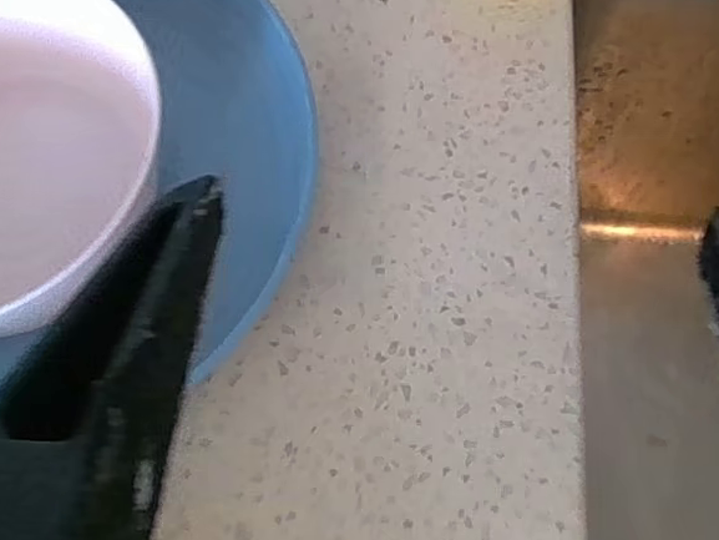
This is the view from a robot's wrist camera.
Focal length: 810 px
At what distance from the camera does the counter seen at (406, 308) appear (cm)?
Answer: 24.2 centimeters
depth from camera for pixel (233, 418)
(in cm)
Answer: 22.8 centimeters
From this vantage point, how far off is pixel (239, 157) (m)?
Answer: 0.239 meters
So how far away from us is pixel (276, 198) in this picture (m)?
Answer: 0.230 meters
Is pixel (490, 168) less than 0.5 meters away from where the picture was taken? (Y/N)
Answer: Y
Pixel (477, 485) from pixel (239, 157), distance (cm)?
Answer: 11.5 centimeters
